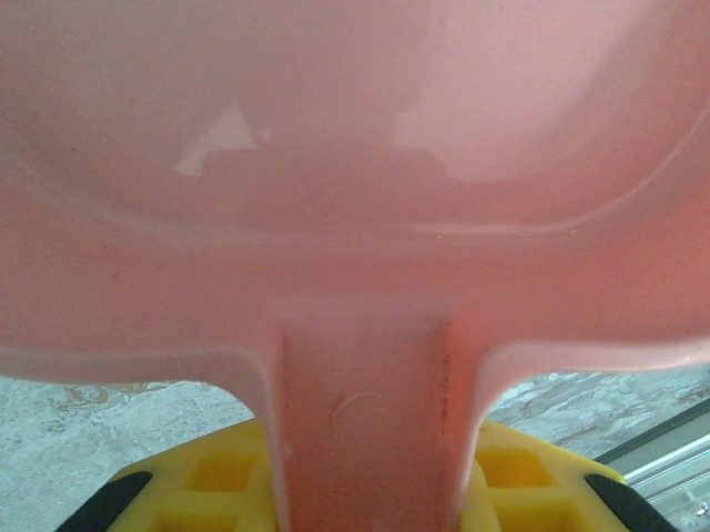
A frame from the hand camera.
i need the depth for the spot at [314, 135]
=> ~73 mm
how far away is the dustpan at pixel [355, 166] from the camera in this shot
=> ~75 mm
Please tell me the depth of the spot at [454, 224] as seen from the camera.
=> ~76 mm
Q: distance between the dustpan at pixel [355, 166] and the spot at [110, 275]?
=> ~42 mm
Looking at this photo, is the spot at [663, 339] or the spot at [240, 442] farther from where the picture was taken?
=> the spot at [240, 442]
